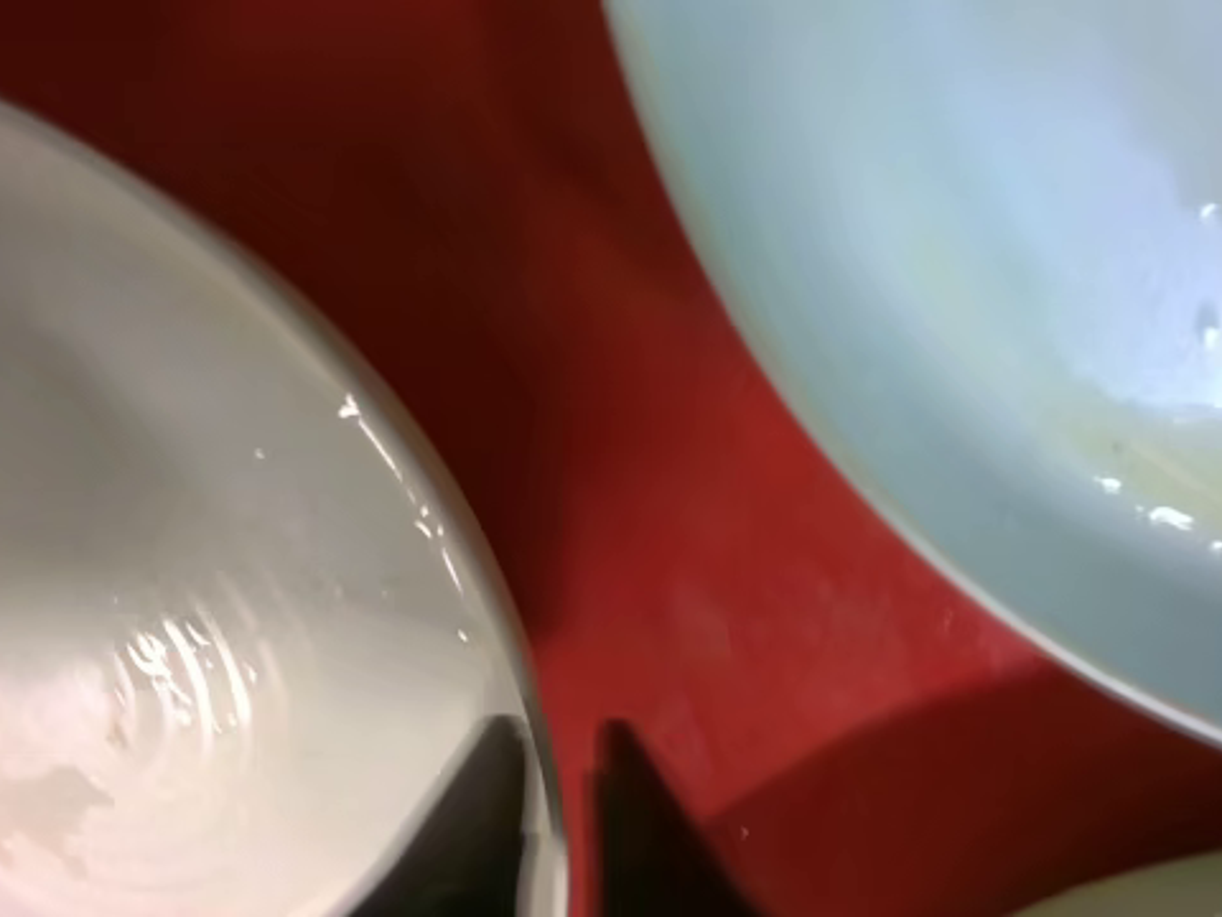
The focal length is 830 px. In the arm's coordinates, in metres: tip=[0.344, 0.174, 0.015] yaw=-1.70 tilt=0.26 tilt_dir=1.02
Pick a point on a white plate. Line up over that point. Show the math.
White plate: pixel (210, 589)
Spot straight below the gripper: (592, 657)
Offset right in the image ≈ -0.056 m
Offset up in the image ≈ 0.006 m
Image right, in the arm's axes = (cos(yaw), sin(yaw)) = (cos(-1.70), sin(-1.70)) = (-0.129, -0.992)
Image up, in the arm's axes = (-sin(yaw), cos(yaw)) = (0.992, -0.129)
Move = offset right × image right + offset up × image up = -0.056 × (-0.129, -0.992) + 0.006 × (0.992, -0.129) = (0.013, 0.055) m
Goal = tip + move = (0.344, 0.174) + (0.013, 0.055) = (0.357, 0.229) m
Length of the move = √(0.013² + 0.055²) = 0.057 m
Lined up before moving (within 0.02 m)? 0.057 ≥ 0.02, so no
